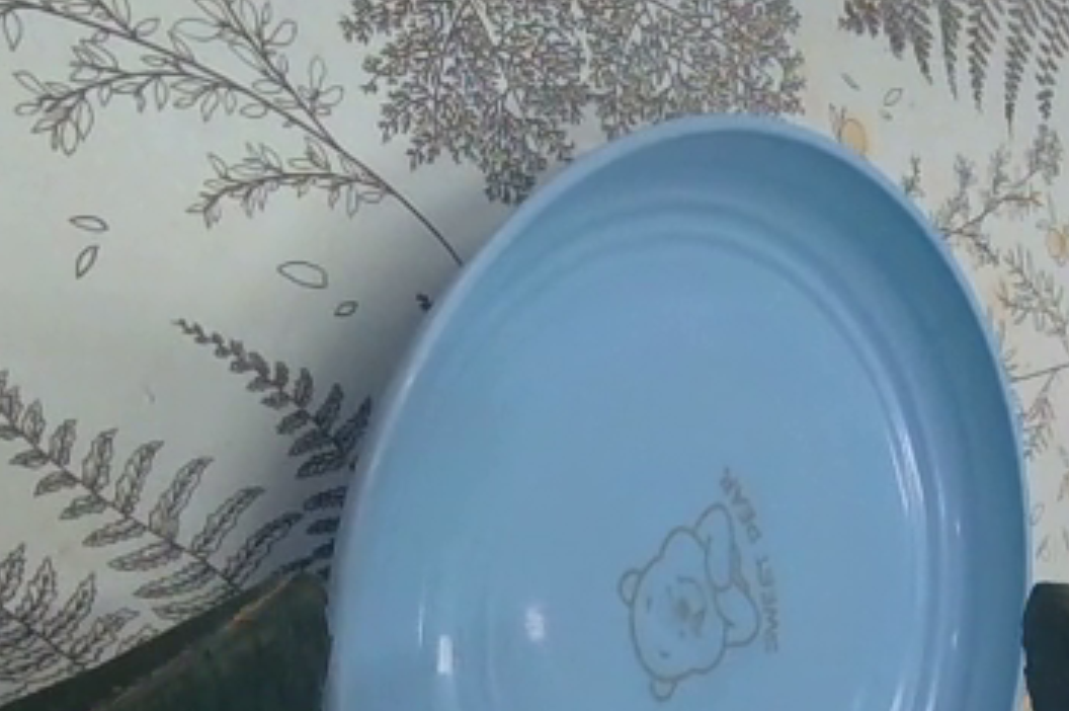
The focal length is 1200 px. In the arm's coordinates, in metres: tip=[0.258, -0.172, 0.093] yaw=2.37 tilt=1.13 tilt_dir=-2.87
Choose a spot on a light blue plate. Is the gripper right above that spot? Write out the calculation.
Light blue plate: at (684, 566)
Going straight down, the gripper lands at: (377, 578)
Offset right in the picture ≈ 0.077 m
Offset up in the picture ≈ -0.002 m
Picture right, in the arm's axes = (cos(yaw), sin(yaw)) = (cos(2.37), sin(2.37)) = (-0.717, 0.697)
Picture up, in the arm's axes = (-sin(yaw), cos(yaw)) = (-0.697, -0.717)
Move = offset right × picture right + offset up × picture up = 0.077 × (-0.717, 0.697) + (-0.002) × (-0.697, -0.717) = (-0.054, 0.055) m
New position = tip + move = (0.258, -0.172) + (-0.054, 0.055) = (0.204, -0.117) m
Distance to move = √((-0.054)² + 0.055²) = 0.077 m
Lined up (within 0.02 m)? 0.077 ≥ 0.02, so no
